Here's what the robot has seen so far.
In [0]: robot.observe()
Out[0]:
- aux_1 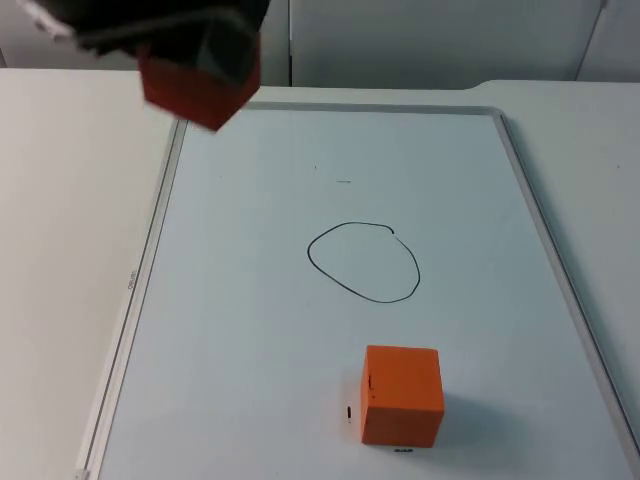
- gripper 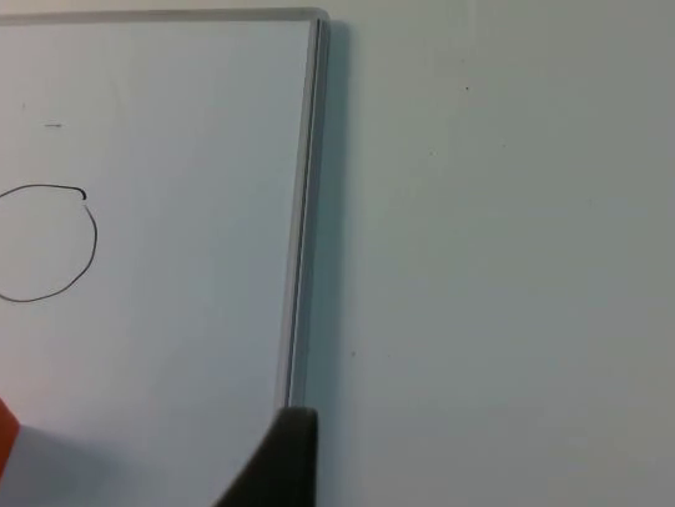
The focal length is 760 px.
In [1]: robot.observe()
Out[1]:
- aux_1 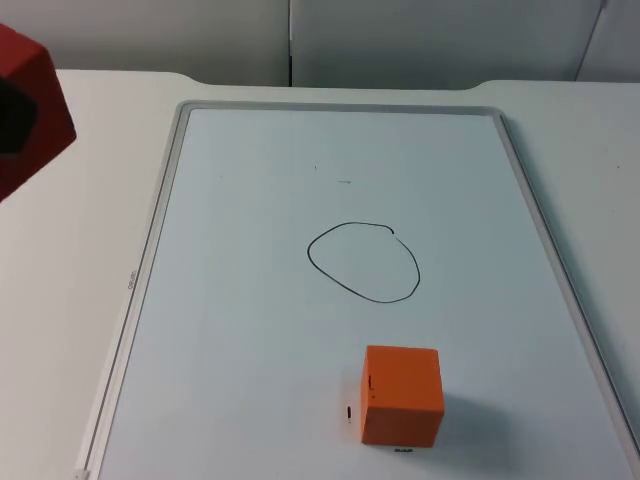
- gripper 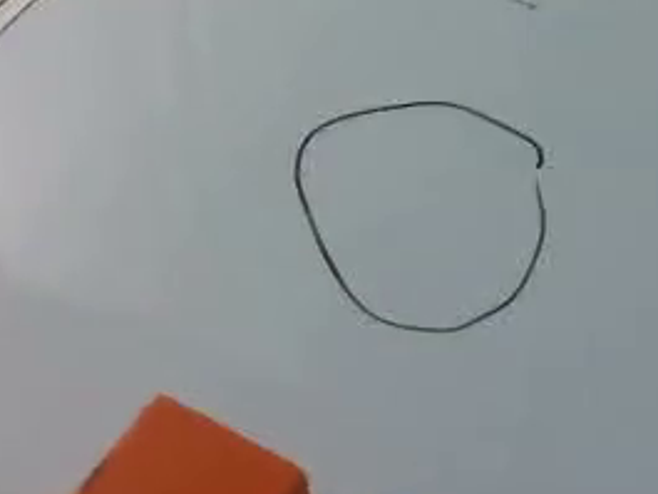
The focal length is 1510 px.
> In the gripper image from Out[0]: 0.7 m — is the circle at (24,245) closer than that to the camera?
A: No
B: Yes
B
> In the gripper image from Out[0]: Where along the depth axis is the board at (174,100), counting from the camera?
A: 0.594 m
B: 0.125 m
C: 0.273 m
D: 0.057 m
A
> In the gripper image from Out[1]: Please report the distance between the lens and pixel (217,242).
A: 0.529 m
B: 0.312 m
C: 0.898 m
A
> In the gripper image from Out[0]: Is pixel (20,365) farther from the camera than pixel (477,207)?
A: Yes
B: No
B
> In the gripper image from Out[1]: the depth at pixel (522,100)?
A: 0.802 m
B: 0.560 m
B
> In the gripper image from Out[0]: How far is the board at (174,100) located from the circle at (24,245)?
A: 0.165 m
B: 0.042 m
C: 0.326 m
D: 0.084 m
A
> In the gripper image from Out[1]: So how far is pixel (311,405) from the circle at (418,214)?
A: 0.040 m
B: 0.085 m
B
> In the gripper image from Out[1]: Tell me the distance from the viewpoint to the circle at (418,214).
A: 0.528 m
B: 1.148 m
A
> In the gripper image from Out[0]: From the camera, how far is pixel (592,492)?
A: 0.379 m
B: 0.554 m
A
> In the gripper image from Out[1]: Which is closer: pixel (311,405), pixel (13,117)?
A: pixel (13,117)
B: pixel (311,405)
B
